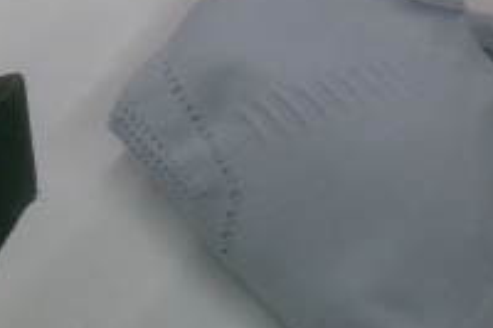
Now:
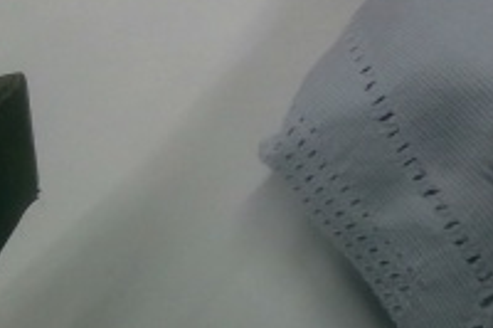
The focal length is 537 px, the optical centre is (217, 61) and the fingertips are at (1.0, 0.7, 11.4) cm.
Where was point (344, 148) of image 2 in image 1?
[152, 111]
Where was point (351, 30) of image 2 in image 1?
[165, 40]
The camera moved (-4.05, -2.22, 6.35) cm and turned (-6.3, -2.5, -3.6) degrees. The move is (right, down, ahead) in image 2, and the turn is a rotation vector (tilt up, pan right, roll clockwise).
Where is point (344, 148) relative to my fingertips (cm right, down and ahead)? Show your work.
Match in image 1: (152, 111)
Lens distortion: small
Corrected for the turn = (152, 111) rotated by (6.3, 2.5, 3.6) degrees = (175, 48)
Disparity in x = 175 - 344 = -169 px
Pixels from centre = 175 - 217 = -42 px
Depth = (focal length · move right - pixels from centre · move ahead) / disparity = (537 · (-4.05) - (-42) · 6.35) / (-169) = (-2174.85 - (-266.7)) / (-169) = -1908.15 / (-169) = 11.3 cm
Right of the camera = (x - centre x) · depth / focal length = (344 - 217) · 11.3 / 537 = 2.7 cm
Down from the camera = (y - centre y) · depth / focal length = (148 - 61) · 11.3 / 537 = 1.8 cm
From the fingertips = (right, down, depth) - fingertips = (2.7, 1.8, 11.3) - (1.0, 0.7, 11.4) = (1.7, 1.1, -0.1) cm
Between the fingers? yes
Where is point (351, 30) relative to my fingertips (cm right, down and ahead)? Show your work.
Match in image 1: (165, 40)
Lens distortion: small
Corrected for the turn = (165, 40) rotated by (6.3, 2.5, 3.6) degrees = (191, -22)
Disparity in x = 191 - 351 = -160 px
Pixels from centre = 191 - 217 = -26 px
Depth = (focal length · move right - pixels from centre · move ahead) / disparity = (537 · (-4.05) - (-26) · 6.35) / (-160) = (-2174.85 - (-165.1)) / (-160) = -2009.75 / (-160) = 12.6 cm
Right of the camera = (x - centre x) · depth / focal length = (351 - 217) · 12.6 / 537 = 3.1 cm
Down from the camera = (y - centre y) · depth / focal length = (30 - 61) · 12.6 / 537 = -0.7 cm
From the fingertips = (right, down, depth) - fingertips = (3.1, -0.7, 12.6) - (1.0, 0.7, 11.4) = (2.1, -1.4, 1.2) cm
Between the fingers? no
